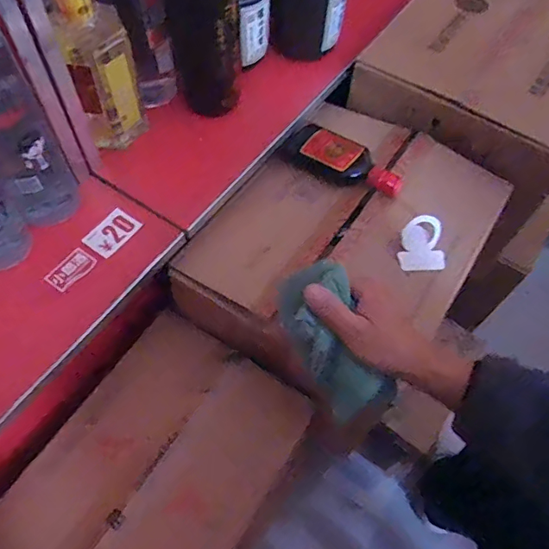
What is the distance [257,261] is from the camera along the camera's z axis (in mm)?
644

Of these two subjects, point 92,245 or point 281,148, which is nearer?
point 92,245

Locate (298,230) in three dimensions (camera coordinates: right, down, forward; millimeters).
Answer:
(31, -59, 647)

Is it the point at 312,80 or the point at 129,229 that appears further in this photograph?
the point at 312,80

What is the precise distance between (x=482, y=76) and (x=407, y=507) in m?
0.846

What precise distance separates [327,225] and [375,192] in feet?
0.237

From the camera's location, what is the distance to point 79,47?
0.504m

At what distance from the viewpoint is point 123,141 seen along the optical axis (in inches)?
23.59

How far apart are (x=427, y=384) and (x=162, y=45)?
18.82 inches

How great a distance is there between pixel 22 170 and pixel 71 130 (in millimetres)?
89

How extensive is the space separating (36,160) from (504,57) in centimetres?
74.0

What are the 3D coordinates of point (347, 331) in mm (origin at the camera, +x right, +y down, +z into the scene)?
(60, 46, 401)

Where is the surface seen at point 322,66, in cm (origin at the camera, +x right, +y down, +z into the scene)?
(7.1, -30.6, 72.3)

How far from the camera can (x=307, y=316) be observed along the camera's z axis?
411 mm

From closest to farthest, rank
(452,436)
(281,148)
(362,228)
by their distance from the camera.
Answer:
(452,436) < (362,228) < (281,148)

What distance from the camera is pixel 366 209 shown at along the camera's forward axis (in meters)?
0.624

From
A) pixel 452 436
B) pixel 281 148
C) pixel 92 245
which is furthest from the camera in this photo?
pixel 281 148

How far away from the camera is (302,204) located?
0.658 metres

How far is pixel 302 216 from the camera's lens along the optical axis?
0.651m

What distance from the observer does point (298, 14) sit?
0.678 m

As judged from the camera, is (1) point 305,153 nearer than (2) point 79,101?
No

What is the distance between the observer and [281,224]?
0.661m

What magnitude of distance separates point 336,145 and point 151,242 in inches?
11.40
